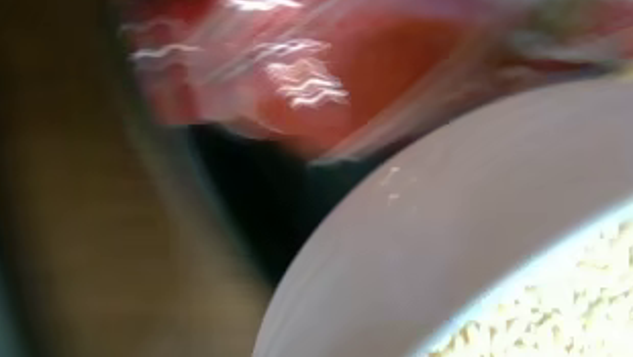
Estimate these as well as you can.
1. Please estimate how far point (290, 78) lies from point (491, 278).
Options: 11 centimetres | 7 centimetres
7 centimetres
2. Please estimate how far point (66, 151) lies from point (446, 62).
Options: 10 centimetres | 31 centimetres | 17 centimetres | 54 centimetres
10 centimetres
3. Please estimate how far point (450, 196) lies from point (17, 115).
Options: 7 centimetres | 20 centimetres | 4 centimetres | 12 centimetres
12 centimetres
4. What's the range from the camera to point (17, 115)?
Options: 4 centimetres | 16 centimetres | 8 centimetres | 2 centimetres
16 centimetres
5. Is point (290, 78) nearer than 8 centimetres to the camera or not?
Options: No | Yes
No
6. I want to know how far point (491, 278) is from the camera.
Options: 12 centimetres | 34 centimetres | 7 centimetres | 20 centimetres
7 centimetres
